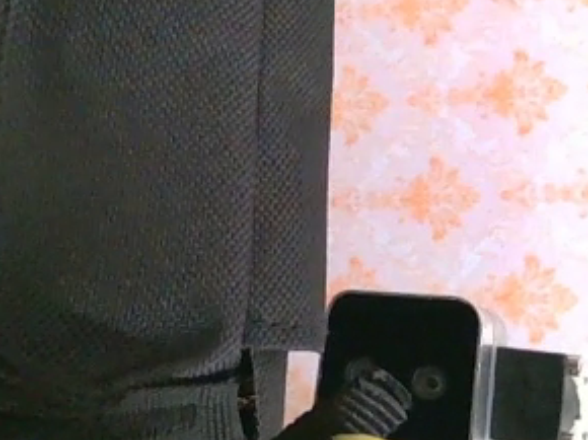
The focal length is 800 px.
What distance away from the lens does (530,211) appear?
551mm

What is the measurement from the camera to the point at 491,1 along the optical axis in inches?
22.08

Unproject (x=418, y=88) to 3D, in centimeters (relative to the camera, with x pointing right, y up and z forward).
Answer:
(9.0, 9.5, 57.6)

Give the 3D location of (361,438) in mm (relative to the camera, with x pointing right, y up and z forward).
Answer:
(8, -25, 92)

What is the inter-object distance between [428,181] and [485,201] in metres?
0.042

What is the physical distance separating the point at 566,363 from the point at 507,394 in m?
0.016

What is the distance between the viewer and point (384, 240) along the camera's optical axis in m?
0.582

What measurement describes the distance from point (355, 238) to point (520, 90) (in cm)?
15.5

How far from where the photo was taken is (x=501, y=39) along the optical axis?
0.558m

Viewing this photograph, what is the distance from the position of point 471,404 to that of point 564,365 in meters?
0.025

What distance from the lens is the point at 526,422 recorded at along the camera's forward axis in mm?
191

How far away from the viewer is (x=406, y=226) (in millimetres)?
578

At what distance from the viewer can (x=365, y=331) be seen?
207 mm

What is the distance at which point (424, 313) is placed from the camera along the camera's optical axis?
20.2 cm

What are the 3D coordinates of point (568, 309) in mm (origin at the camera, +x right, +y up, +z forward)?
(183, -59, 543)

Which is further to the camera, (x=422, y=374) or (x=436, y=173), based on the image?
(x=436, y=173)

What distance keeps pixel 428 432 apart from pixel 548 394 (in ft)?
0.097

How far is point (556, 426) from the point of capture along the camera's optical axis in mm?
190

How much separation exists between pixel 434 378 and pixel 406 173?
0.392 metres

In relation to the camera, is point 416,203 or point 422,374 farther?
point 416,203
